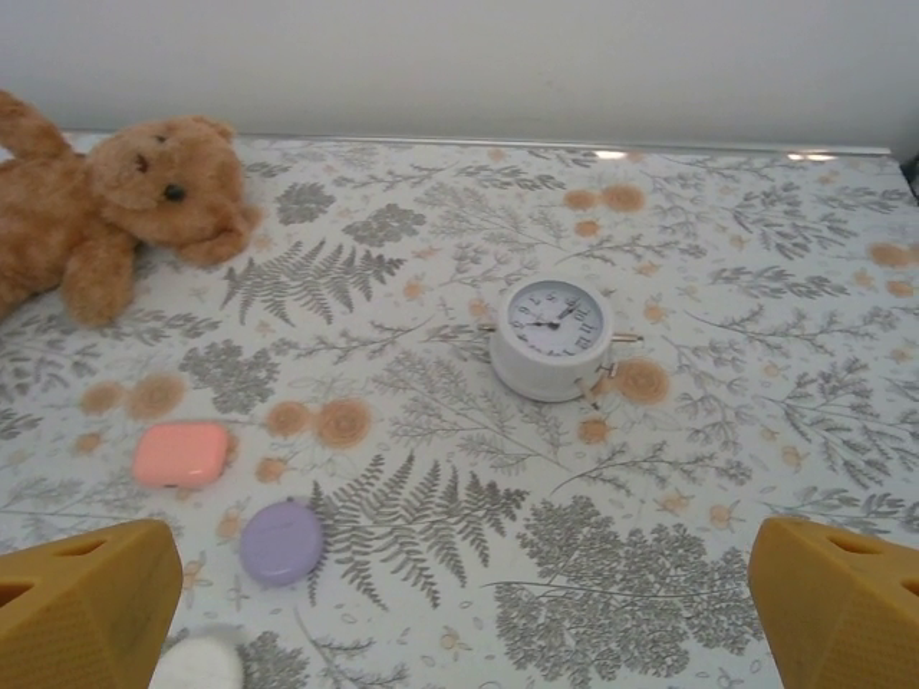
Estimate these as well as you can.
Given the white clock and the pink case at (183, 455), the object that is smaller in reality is the pink case.
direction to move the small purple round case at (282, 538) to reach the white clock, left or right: right
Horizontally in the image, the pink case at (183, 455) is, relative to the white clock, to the left.
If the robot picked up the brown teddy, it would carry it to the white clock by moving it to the right in the frame.
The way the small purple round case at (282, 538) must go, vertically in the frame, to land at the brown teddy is up.
